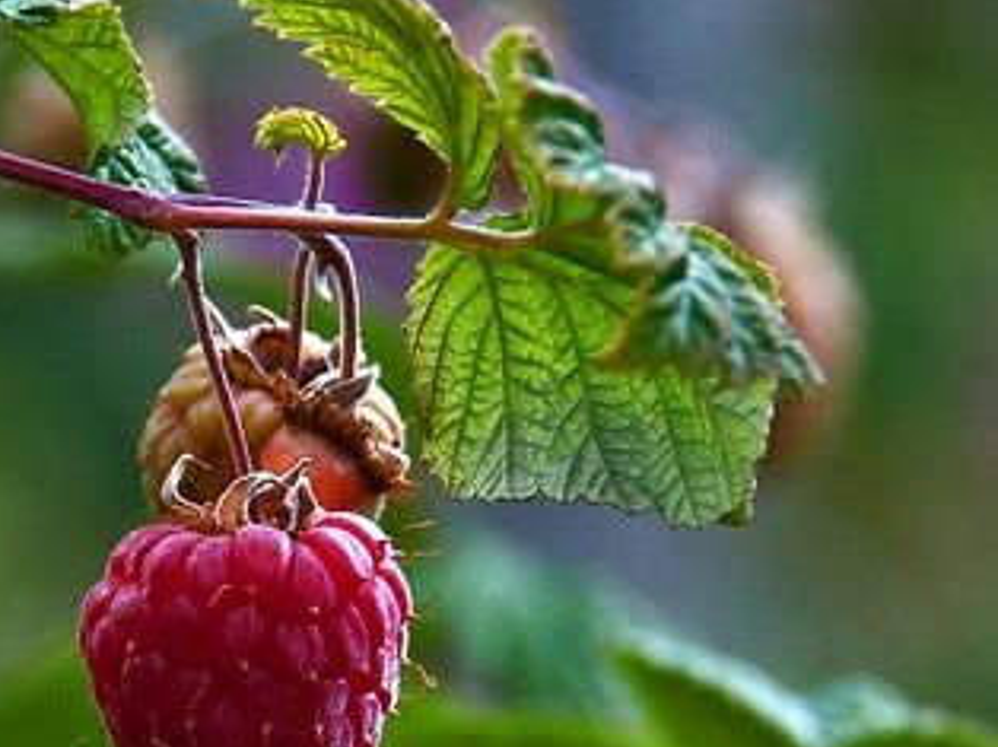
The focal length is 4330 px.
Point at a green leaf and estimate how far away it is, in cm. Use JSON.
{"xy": [592, 332], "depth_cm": 26.1}
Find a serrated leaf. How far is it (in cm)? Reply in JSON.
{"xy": [637, 239], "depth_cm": 24.5}
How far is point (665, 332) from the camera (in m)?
0.24
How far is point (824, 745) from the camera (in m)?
0.39
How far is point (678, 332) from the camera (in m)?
0.24
